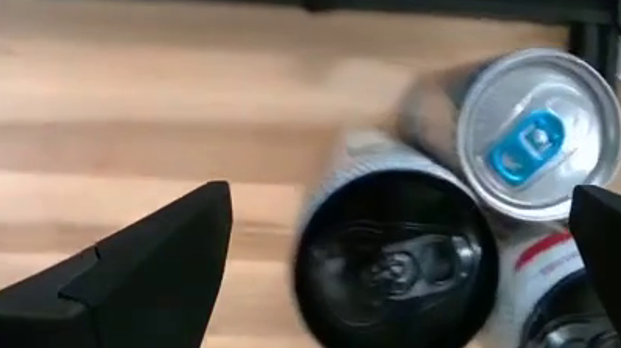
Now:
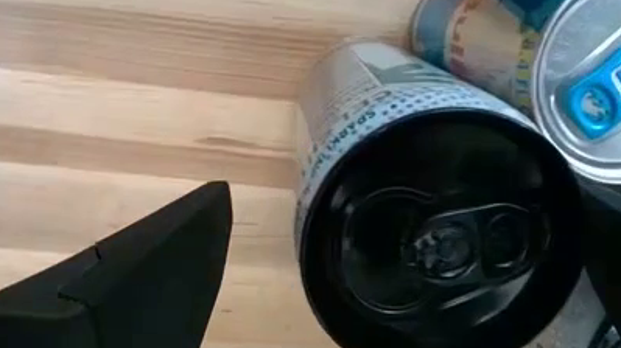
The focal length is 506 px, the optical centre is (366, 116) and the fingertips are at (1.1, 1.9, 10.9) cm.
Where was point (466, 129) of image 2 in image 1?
[404, 184]
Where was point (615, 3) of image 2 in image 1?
[516, 85]
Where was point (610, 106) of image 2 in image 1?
[524, 161]
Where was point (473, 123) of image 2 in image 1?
[408, 179]
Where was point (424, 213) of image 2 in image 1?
[378, 247]
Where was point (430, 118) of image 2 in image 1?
[374, 178]
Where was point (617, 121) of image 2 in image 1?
[531, 172]
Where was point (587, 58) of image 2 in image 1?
[501, 126]
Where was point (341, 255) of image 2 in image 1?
[320, 284]
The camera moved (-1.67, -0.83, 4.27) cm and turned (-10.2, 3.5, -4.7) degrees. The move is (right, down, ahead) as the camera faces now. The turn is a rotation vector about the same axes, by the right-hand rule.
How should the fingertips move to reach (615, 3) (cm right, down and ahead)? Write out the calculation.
In image 1: (516, 85)
Lens distortion: small
Corrected for the turn = (516, 85) rotated by (10.2, -3.5, 4.7) degrees = (492, 5)
Shift in x = 492 - 615 = -123 px
Pixels from centre = 492 - 366 = 126 px
Depth = (focal length × move right - pixels from centre × move ahead) / shift = (506 × (-1.67) - 126 × 4.27) / (-123) = (-845.02 - 538.02) / (-123) = -1383.04 / (-123) = 11.2 cm
Right of the camera = (x - centre x) × depth / focal length = (615 - 366) × 11.2 / 506 = 5.5 cm
Down from the camera = (y - centre y) × depth / focal length = (3 - 116) × 11.2 / 506 = -2.5 cm
Offset = (right, down, depth) - fingertips = (5.5, -2.5, 11.2) - (1.1, 1.9, 10.9) = (4.4, -4.4, 0.3) cm
Between the fingers? no
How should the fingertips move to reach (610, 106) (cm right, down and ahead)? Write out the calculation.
In image 1: (524, 161)
Lens distortion: small
Corrected for the turn = (524, 161) rotated by (10.2, -3.5, 4.7) degrees = (490, 82)
Shift in x = 490 - 610 = -120 px
Pixels from centre = 490 - 366 = 124 px
Depth = (focal length × move right - pixels from centre × move ahead) / shift = (506 × (-1.67) - 124 × 4.27) / (-120) = (-845.02 - 529.48) / (-120) = -1374.5 / (-120) = 11.5 cm
Right of the camera = (x - centre x) × depth / focal length = (610 - 366) × 11.5 / 506 = 5.5 cm
Down from the camera = (y - centre y) × depth / focal length = (106 - 116) × 11.5 / 506 = -0.2 cm
Offset = (right, down, depth) - fingertips = (5.5, -0.2, 11.5) - (1.1, 1.9, 10.9) = (4.4, -2.1, 0.6) cm
Between the fingers? maybe
